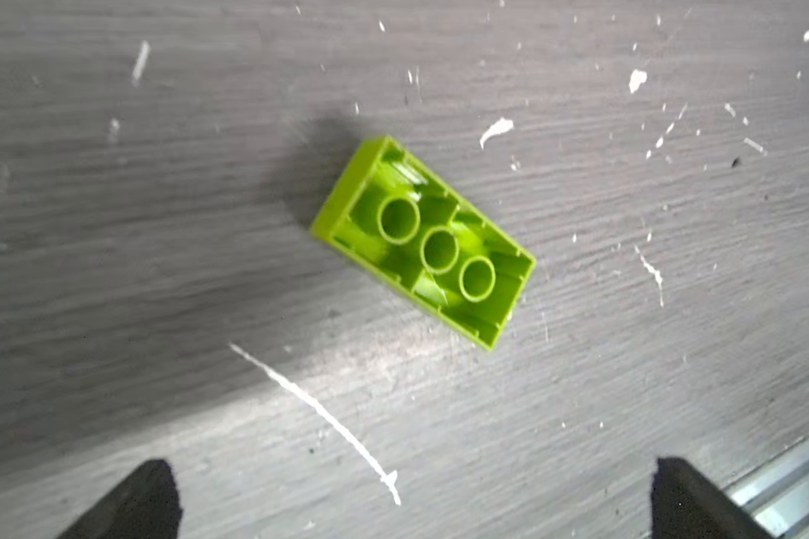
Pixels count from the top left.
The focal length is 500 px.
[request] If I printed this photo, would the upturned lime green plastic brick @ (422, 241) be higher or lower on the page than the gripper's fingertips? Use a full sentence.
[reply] In the photo, the upturned lime green plastic brick @ (422, 241) appears higher than the gripper's fingertips.
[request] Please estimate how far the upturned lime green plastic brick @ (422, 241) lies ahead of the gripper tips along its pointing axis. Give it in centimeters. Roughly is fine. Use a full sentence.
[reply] Along the gripper's pointing direction, the upturned lime green plastic brick @ (422, 241) lies ahead of the fingertips by 6 centimetres.
